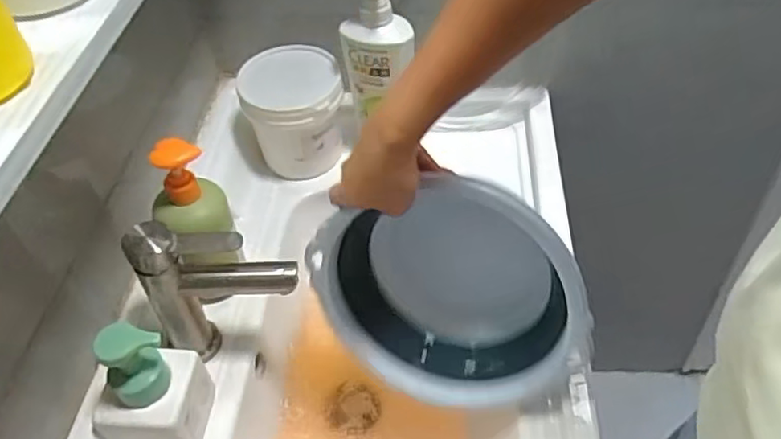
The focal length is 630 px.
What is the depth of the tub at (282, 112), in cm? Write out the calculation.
Edge pixels: (292, 44), (292, 180)
Actual span: about 17.3 cm
Span in pixels = 180 - 44 = 136 px
Distance from the camera = focal length * actual span / span in pixels = 630 * 17.3 / 136 = 80.1 cm
